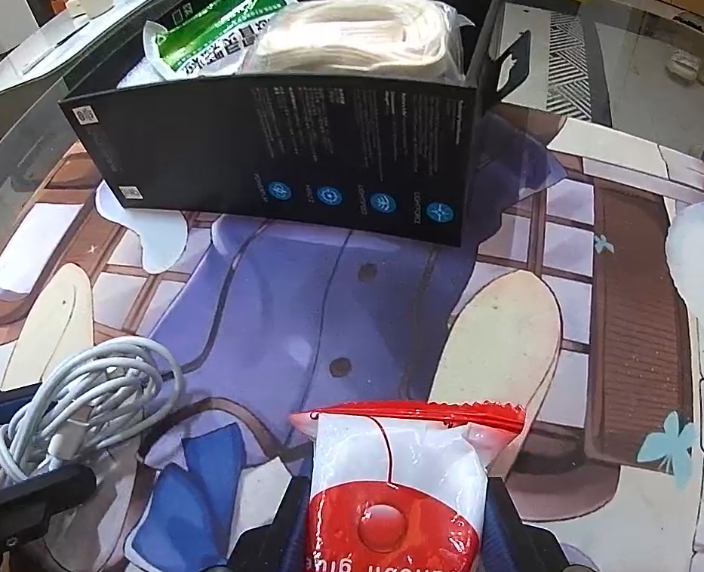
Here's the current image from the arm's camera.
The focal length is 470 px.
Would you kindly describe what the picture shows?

A gripper is at a red and white packet above a table with a colorful illustrated mat, with an open, filled black box behind it and a coiled white cable to the left.

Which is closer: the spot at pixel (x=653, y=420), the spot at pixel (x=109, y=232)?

The spot at pixel (x=653, y=420)

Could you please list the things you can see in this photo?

There is a black box holding a green-and-white packet and a coiled pale item, a bundled white cable, a red and white packet, and a printed mat.

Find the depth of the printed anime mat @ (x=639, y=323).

153 millimetres

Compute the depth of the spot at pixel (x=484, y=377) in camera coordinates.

148 millimetres

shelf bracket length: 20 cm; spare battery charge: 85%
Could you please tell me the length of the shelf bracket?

It is 20 cm.

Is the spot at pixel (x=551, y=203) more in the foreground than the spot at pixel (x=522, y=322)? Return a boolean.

False

